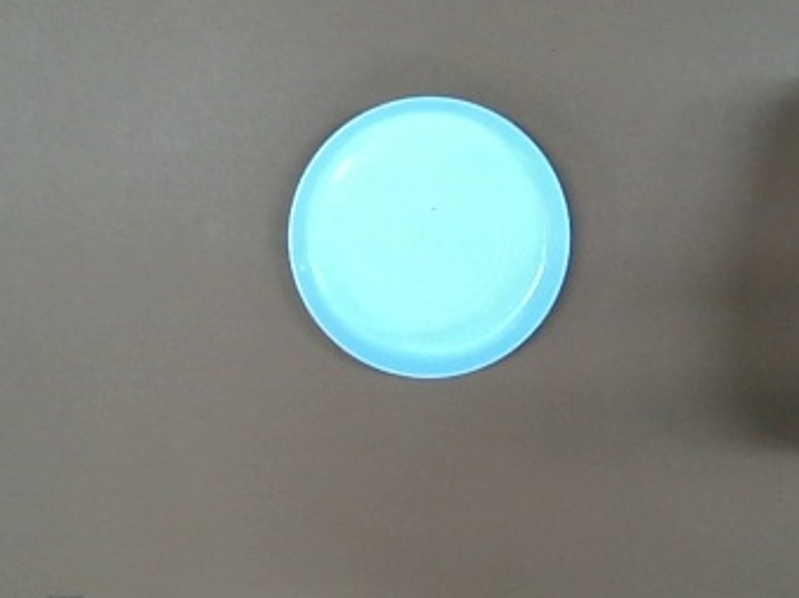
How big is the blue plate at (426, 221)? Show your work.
Physical span ~ 18.5 cm
Edge pixels: (429, 98), (429, 377)
Span in pixels = 377 - 98 = 279 px
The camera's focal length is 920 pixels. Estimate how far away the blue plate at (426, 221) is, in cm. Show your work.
Depth = focal length * physical span / span in pixels = 920 * 18.5 / 279 = 61.0 cm
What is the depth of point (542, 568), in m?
0.66
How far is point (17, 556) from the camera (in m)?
0.66
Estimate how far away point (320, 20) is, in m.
0.60
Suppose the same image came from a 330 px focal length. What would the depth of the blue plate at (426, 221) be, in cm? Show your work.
Depth = focal length * physical span / span in pixels = 330 * 18.5 / 279 = 21.9 cm
